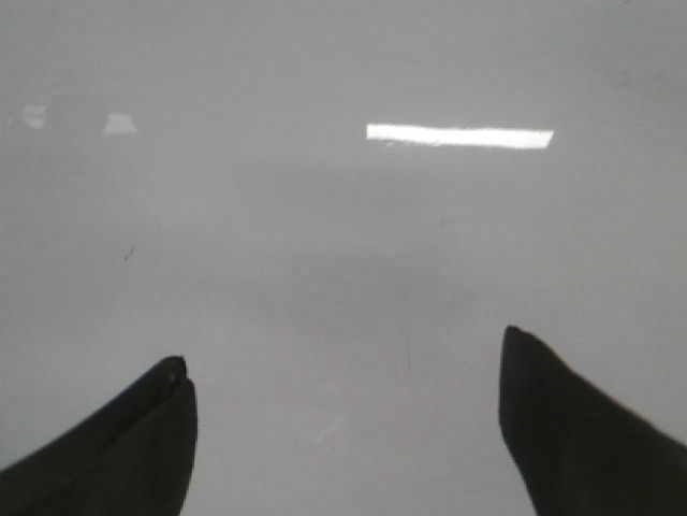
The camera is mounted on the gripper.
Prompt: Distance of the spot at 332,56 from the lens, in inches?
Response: 13.1 in

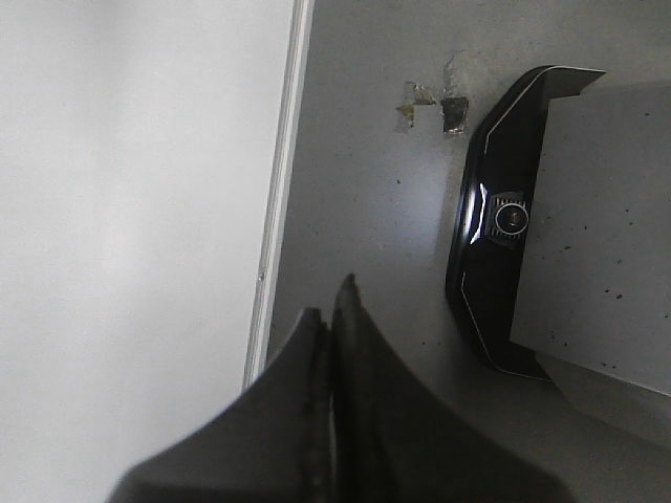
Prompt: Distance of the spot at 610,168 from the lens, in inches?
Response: 24.7 in

